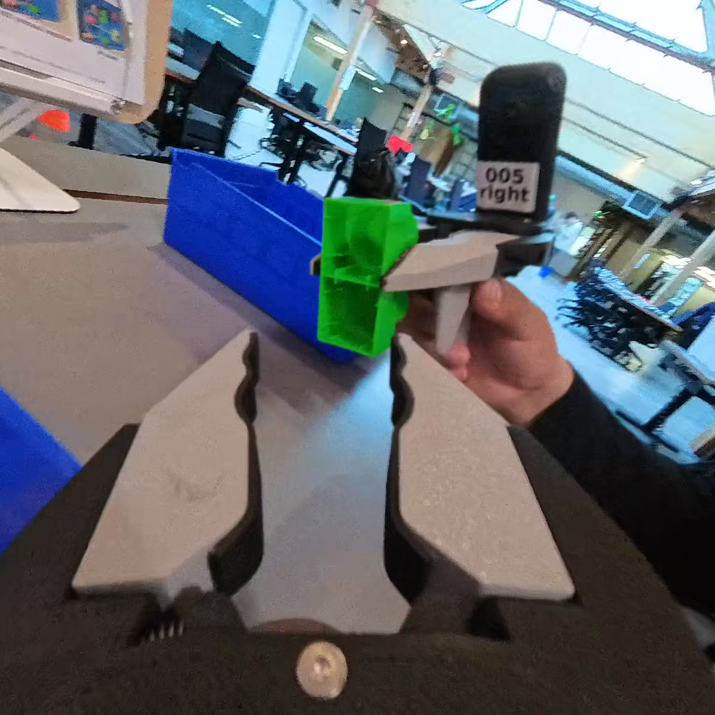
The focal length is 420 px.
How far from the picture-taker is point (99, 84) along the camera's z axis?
0.382 meters

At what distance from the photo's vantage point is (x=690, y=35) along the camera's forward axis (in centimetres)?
530.2

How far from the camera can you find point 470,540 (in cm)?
6.9

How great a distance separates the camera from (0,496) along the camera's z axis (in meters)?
0.112

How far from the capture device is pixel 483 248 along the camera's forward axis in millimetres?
199

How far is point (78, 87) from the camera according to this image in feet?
1.182

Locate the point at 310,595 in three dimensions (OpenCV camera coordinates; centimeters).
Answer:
(-2.6, 12.7, 22.0)

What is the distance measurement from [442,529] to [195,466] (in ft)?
0.154

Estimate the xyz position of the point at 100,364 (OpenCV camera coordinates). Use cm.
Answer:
(-18.0, 0.5, 28.1)

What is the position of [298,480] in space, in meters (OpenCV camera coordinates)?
(-0.042, 0.085, 0.285)

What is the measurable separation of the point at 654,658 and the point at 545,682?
0.058 feet

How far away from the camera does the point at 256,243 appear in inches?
17.39

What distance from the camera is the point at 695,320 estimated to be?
5.103 metres

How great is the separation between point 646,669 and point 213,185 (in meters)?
0.478

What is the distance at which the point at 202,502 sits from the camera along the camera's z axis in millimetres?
72
